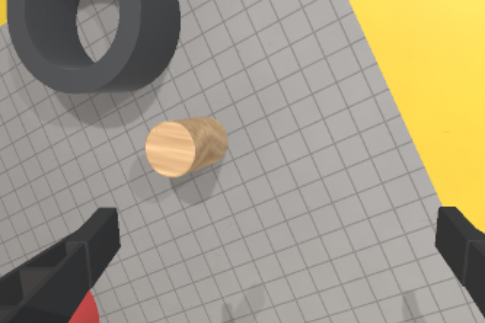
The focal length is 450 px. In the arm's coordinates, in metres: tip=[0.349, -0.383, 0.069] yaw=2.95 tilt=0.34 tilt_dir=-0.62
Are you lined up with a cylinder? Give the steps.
Cylinder: at (185, 146)
Where the gripper would land: (351, 156)
Offset right in the image ≈ -0.095 m
Offset up in the image ≈ 0.009 m
Image right, in the arm's axes = (cos(yaw), sin(yaw)) = (cos(2.95), sin(2.95)) = (-0.982, 0.190)
Image up, in the arm's axes = (-sin(yaw), cos(yaw)) = (-0.190, -0.982)
Move = offset right × image right + offset up × image up = -0.095 × (-0.982, 0.190) + 0.009 × (-0.190, -0.982) = (0.092, -0.027) m
Goal = tip + move = (0.349, -0.383) + (0.092, -0.027) = (0.441, -0.410) m
Length of the move = √(0.092² + (-0.027)²) = 0.096 m
Lined up (within 0.02 m)? 0.096 ≥ 0.02, so no
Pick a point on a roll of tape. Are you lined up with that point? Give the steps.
Roll of tape: at (56, 5)
Where the gripper would land: (351, 156)
Offset right in the image ≈ -0.216 m
Offset up in the image ≈ 0.105 m
Image right, in the arm's axes = (cos(yaw), sin(yaw)) = (cos(2.95), sin(2.95)) = (-0.982, 0.190)
Image up, in the arm's axes = (-sin(yaw), cos(yaw)) = (-0.190, -0.982)
Move = offset right × image right + offset up × image up = -0.216 × (-0.982, 0.190) + 0.105 × (-0.190, -0.982) = (0.192, -0.144) m
Goal = tip + move = (0.349, -0.383) + (0.192, -0.144) = (0.541, -0.527) m
Length of the move = √(0.192² + (-0.144)²) = 0.240 m
Lined up (within 0.02 m)? 0.240 ≥ 0.02, so no
